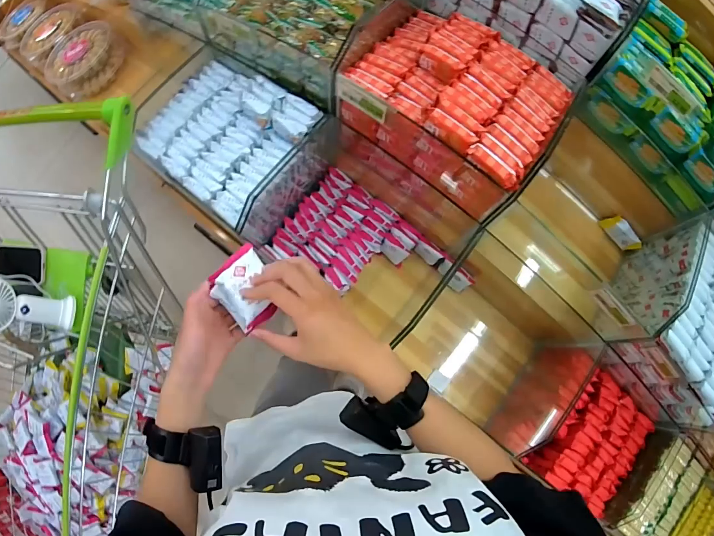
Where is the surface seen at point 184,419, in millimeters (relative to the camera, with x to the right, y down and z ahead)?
(-173, 154, 355)

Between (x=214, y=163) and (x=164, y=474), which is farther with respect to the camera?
(x=214, y=163)

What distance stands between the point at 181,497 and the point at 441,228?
0.611 metres

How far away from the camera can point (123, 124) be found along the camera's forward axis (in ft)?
1.289

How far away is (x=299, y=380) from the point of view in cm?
64.2

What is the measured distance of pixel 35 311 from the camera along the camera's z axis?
0.480m

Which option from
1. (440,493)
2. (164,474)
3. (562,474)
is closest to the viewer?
(440,493)

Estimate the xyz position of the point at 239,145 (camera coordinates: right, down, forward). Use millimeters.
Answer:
(-193, -206, 624)

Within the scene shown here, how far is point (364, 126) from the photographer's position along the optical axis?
572 millimetres

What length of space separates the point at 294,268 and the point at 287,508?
22.3 cm

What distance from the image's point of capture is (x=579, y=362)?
608 mm

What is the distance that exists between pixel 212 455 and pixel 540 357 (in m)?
0.659

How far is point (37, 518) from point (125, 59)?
4.369 feet

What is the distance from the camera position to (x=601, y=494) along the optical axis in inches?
22.05

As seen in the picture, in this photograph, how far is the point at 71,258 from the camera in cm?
58.6

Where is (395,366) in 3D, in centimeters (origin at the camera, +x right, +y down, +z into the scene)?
(3.9, 9.4, 37.6)

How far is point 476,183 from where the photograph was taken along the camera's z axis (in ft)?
1.700

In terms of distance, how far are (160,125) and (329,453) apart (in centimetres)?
62.3

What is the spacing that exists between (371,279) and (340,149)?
0.865 ft

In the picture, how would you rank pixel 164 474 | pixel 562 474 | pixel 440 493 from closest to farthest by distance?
pixel 440 493 < pixel 164 474 < pixel 562 474

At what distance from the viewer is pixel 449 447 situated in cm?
36.4

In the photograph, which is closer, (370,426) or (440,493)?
(440,493)

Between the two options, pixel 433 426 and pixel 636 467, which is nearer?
pixel 433 426
